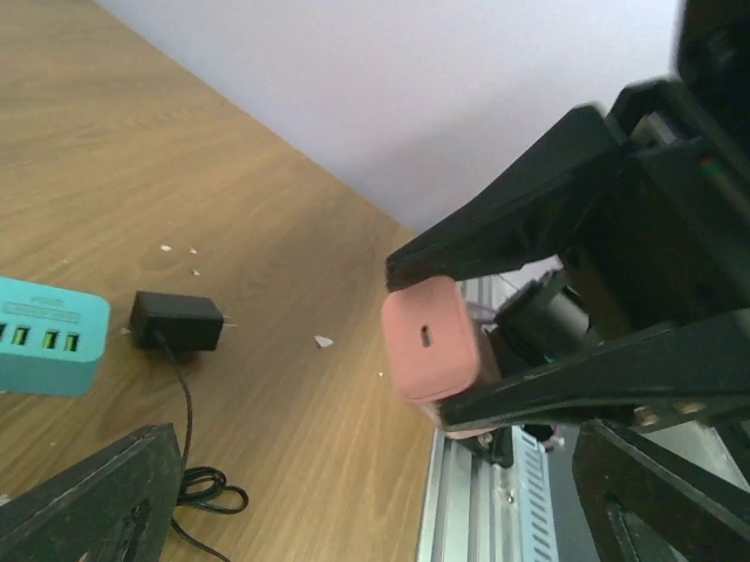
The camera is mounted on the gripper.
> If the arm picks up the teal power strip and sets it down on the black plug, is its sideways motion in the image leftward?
no
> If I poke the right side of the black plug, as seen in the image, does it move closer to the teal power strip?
yes
